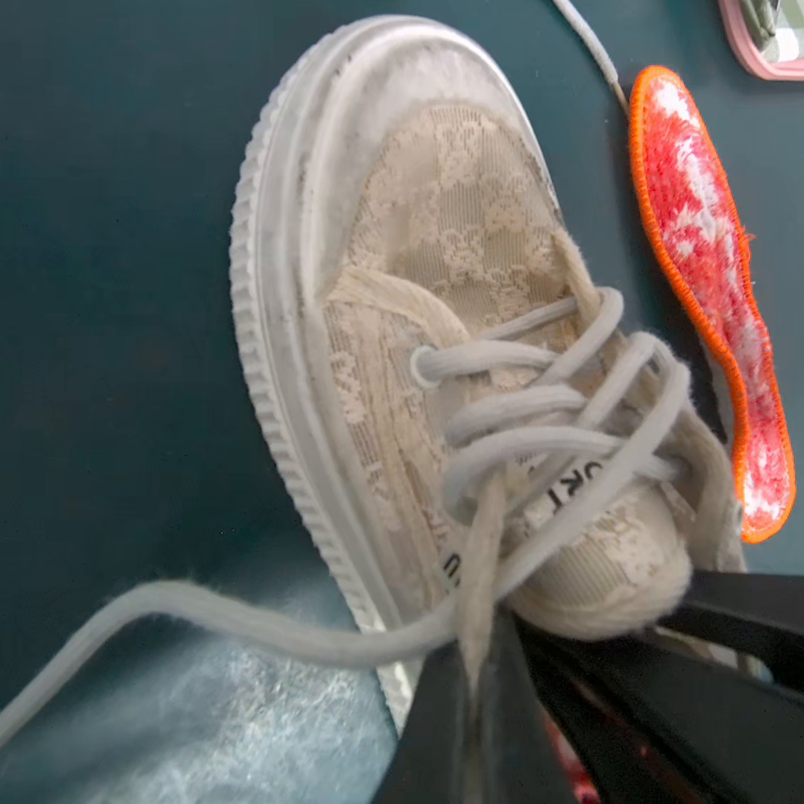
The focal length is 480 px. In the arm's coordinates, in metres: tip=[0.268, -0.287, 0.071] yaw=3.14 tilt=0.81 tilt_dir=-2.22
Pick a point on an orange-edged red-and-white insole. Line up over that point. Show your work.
Orange-edged red-and-white insole: pixel (689, 214)
Going straight down, the gripper lands at: (420, 604)
Error right in the image ≈ 0.156 m
Error up in the image ≈ 0.140 m
Image right, in the arm's axes = (cos(yaw), sin(yaw)) = (cos(3.14), sin(3.14)) = (-1.000, 0.002)
Image up, in the arm's axes = (-sin(yaw), cos(yaw)) = (-0.002, -1.000)
Move = error right × image right + error up × image up = 0.156 × (-1.000, 0.002) + 0.140 × (-0.002, -1.000) = (-0.156, -0.140) m
Goal = tip + move = (0.268, -0.287) + (-0.156, -0.140) = (0.112, -0.427) m
Length of the move = √((-0.156)² + (-0.140)²) = 0.210 m
Already lined up (within 0.02 m)? 0.210 ≥ 0.02, so no
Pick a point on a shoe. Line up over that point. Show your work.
Shoe: pixel (418, 303)
Going straight down, the gripper lands at: (420, 604)
Error right in the image ≈ -0.001 m
Error up in the image ≈ 0.070 m
Image right, in the arm's axes = (cos(yaw), sin(yaw)) = (cos(3.14), sin(3.14)) = (-1.000, 0.002)
Image up, in the arm's axes = (-sin(yaw), cos(yaw)) = (-0.002, -1.000)
Move = error right × image right + error up × image up = -0.001 × (-1.000, 0.002) + 0.070 × (-0.002, -1.000) = (0.001, -0.070) m
Goal = tip + move = (0.268, -0.287) + (0.001, -0.070) = (0.269, -0.357) m
Length of the move = √(0.001² + (-0.070)²) = 0.070 m
Already lined up (within 0.02 m)? 0.070 ≥ 0.02, so no
